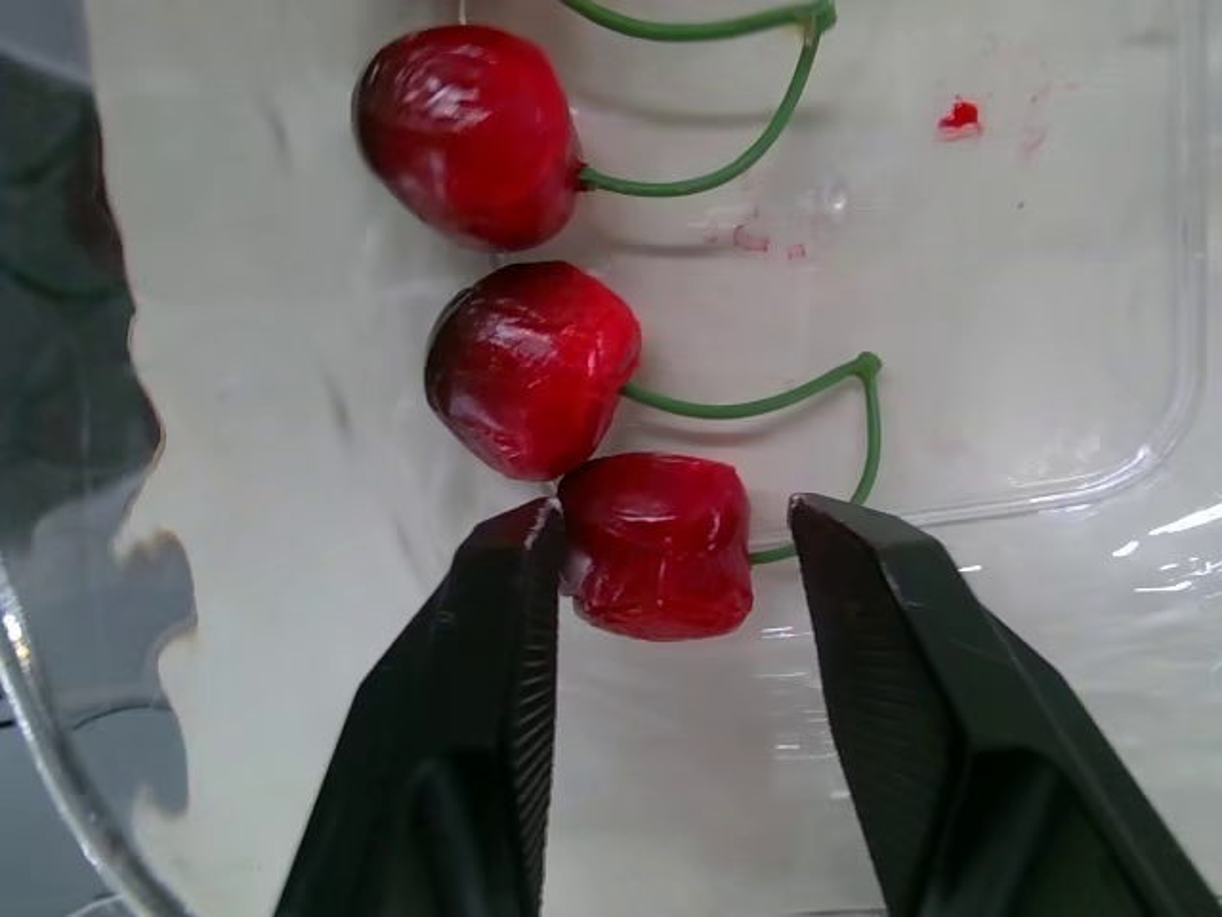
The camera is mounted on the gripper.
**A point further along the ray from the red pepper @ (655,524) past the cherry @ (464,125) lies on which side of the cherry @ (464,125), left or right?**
Left

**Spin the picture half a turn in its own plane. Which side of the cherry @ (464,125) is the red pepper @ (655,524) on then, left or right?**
Left

